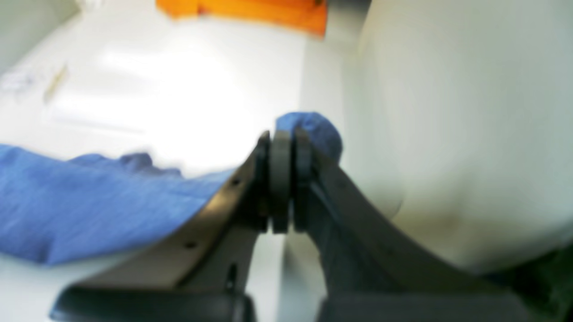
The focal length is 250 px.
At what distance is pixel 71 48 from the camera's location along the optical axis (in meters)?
0.617

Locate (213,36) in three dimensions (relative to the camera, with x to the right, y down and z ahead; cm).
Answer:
(-22.4, -38.1, 74.6)

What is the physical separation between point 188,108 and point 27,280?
38.9 cm

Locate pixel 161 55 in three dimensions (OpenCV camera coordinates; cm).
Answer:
(-33.7, -28.6, 65.8)

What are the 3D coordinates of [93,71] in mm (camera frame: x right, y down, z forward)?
(-466, -217, 585)

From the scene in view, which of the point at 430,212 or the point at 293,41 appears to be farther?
the point at 293,41

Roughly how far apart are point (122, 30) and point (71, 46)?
5.35 inches

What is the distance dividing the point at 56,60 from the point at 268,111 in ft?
1.741

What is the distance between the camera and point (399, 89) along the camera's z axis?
454mm

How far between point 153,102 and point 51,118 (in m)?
0.192

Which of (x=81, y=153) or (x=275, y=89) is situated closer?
(x=81, y=153)

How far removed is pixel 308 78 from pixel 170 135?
0.399 m

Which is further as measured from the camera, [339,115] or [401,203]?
[339,115]

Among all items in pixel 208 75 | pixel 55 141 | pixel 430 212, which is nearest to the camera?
pixel 430 212

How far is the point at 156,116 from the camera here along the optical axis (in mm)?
535

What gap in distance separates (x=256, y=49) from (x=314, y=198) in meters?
0.750

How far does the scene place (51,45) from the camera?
2.013 ft

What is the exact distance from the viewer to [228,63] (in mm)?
681

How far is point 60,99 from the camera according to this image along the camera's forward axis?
0.521 m

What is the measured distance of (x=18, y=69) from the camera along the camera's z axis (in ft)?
1.810

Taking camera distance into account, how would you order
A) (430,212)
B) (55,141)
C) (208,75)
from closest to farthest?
(430,212) → (55,141) → (208,75)

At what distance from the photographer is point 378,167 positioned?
0.508 meters

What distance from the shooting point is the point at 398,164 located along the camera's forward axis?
1.412ft
